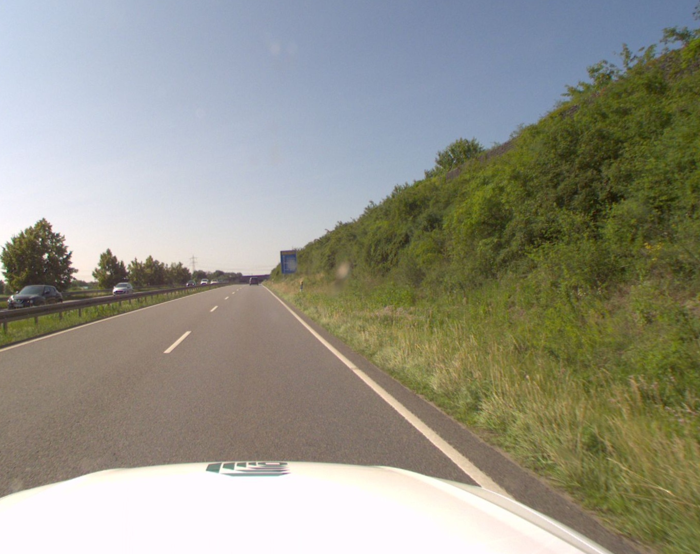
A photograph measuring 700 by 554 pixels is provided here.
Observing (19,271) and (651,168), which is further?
(19,271)

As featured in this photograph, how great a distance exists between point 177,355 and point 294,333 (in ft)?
14.4

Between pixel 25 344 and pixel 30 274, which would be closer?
pixel 25 344

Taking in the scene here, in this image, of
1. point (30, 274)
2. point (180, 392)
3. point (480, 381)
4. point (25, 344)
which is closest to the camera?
point (480, 381)

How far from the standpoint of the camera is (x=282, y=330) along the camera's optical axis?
45.9 ft

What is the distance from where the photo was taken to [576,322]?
9735mm

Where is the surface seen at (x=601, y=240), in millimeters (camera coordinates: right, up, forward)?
(4753, 714, 11221)

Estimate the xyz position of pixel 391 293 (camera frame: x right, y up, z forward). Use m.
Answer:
(1.35, -0.65, 20.07)

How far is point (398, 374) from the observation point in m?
7.78

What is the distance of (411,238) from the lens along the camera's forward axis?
21.2 metres

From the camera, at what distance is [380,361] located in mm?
8677

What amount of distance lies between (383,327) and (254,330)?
4.13 meters

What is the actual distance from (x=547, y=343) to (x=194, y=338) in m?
7.48

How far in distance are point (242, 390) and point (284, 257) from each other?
72.2 metres

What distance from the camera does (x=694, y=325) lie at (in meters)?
8.25

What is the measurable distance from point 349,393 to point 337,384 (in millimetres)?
475

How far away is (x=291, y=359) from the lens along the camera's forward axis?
9194mm

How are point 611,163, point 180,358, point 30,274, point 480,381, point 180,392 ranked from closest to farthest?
1. point 480,381
2. point 180,392
3. point 180,358
4. point 611,163
5. point 30,274

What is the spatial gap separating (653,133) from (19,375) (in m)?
12.8

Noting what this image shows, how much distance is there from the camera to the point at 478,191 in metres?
15.4

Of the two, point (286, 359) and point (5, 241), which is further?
point (5, 241)

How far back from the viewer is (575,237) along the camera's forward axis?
11423 mm

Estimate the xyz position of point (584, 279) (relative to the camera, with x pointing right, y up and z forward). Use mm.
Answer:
(4341, -36, 10939)
